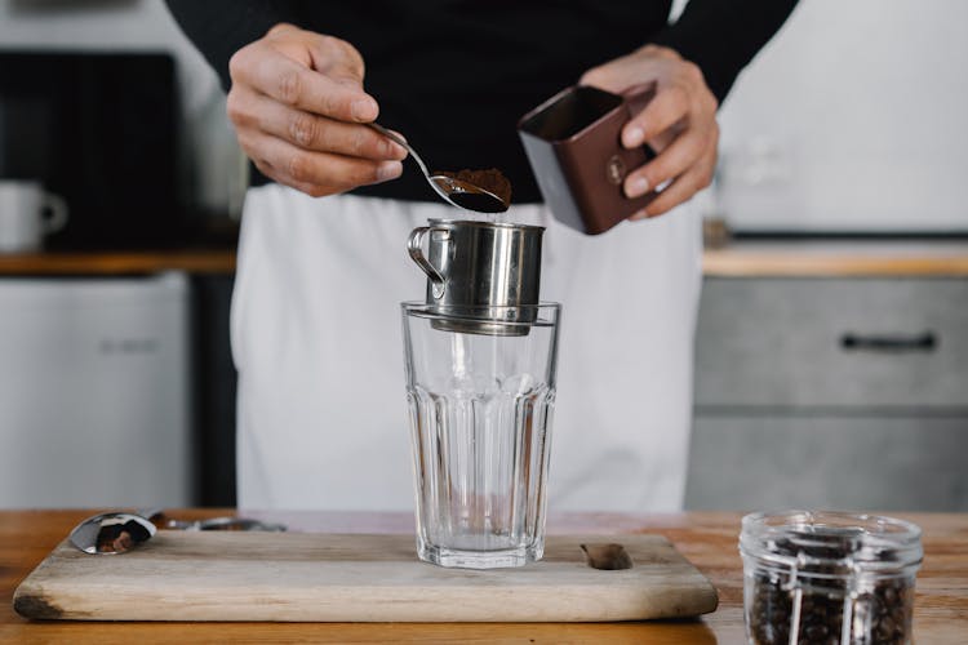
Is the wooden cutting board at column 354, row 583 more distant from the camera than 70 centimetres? Yep
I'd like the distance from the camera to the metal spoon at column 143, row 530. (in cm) From the lens, the metal spoon at column 143, row 530 is about 103.9 centimetres away.
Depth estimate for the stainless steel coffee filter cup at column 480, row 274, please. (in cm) The depth of the stainless steel coffee filter cup at column 480, row 274 is 100.3 centimetres.
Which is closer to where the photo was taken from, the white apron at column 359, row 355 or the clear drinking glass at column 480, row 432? Of the white apron at column 359, row 355 and the clear drinking glass at column 480, row 432, the lower depth value goes to the clear drinking glass.
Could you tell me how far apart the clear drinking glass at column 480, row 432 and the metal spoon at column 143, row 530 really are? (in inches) The distance separating the clear drinking glass at column 480, row 432 and the metal spoon at column 143, row 530 is roughly 7.8 inches.
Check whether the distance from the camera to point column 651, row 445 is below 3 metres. Yep
